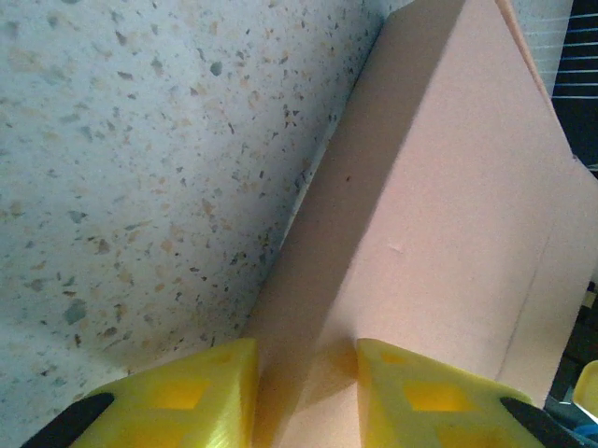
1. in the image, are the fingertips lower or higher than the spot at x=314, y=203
lower
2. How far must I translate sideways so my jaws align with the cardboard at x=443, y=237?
right: 4 cm
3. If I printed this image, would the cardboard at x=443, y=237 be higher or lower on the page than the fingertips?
higher
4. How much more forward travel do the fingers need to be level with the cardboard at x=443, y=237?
3 cm
